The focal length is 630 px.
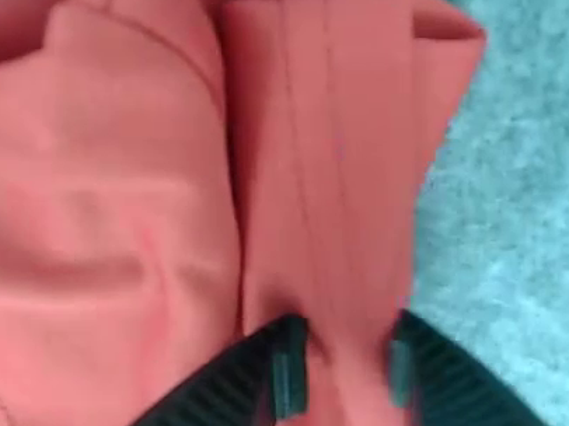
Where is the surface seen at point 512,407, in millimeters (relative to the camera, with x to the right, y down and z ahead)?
(36, 31, 96)

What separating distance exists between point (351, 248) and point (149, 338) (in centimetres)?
4.6

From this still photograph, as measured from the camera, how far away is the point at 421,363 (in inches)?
4.30

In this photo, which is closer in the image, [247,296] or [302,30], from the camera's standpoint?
[302,30]

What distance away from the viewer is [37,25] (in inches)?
4.34

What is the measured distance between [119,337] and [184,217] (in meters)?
0.033

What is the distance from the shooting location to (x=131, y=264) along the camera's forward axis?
0.410 feet

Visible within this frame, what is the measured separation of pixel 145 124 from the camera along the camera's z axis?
0.108m

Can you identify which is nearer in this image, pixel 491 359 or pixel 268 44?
pixel 268 44

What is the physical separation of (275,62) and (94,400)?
83 millimetres

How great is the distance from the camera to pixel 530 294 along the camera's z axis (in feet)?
0.412

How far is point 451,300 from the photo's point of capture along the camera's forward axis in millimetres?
128

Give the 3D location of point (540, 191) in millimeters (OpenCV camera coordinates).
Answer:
(49, -4, 117)

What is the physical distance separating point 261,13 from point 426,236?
5.2 cm

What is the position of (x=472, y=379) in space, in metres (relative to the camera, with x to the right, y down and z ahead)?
(0.032, 0.028, 0.103)

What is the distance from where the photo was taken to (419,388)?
0.339ft

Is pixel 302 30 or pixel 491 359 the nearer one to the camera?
pixel 302 30

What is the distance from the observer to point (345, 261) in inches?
4.69

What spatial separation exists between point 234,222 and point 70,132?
0.031 metres

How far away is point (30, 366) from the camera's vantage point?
0.137 m
